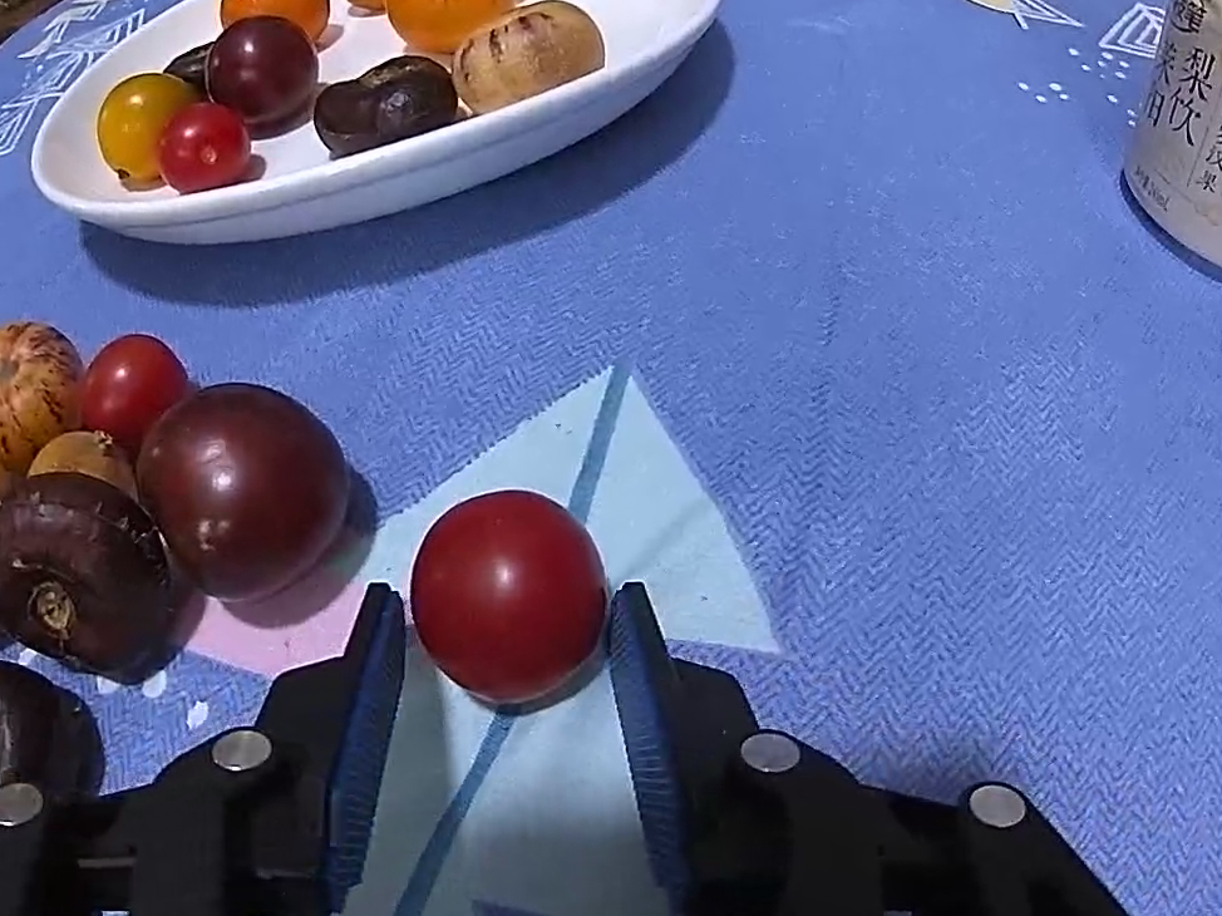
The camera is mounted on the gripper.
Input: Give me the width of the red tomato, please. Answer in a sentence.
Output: To grasp the red tomato, the gripper must open about 0.030 m.
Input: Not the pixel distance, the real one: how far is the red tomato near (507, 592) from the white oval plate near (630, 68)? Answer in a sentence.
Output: The white oval plate lies at a distance from the red tomato of about 0.135 m.
